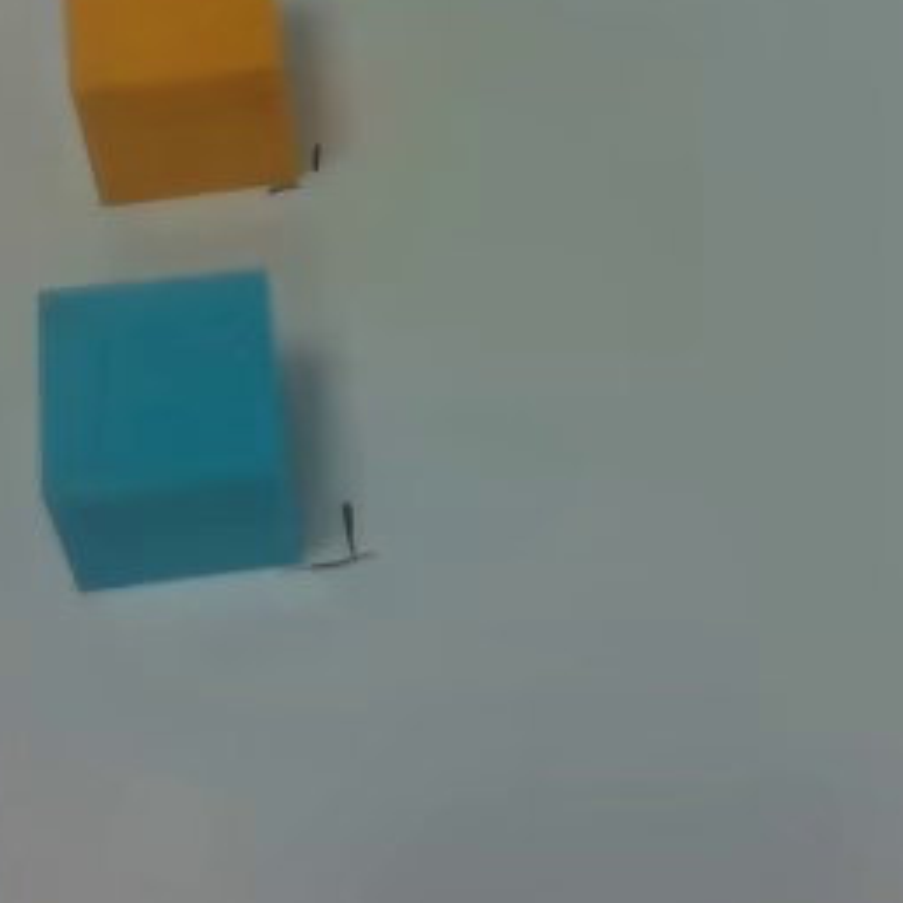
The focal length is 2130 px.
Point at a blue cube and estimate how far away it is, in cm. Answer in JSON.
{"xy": [162, 425], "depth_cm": 35.9}
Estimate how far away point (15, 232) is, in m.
0.429
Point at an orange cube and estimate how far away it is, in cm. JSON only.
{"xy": [169, 57], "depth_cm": 40.3}
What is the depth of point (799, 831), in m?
0.360
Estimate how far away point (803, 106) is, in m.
0.448
